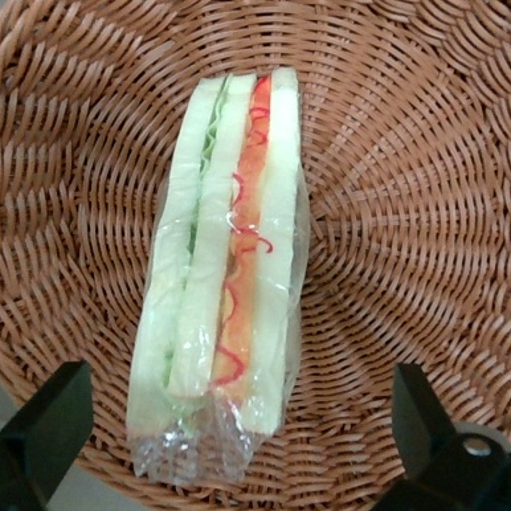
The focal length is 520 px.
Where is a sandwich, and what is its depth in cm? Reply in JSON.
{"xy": [221, 266], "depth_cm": 17.0}
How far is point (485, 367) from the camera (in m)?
0.250
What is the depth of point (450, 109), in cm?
24.1
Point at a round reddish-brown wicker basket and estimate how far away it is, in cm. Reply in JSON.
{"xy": [493, 213], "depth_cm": 25.3}
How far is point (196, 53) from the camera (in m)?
0.244
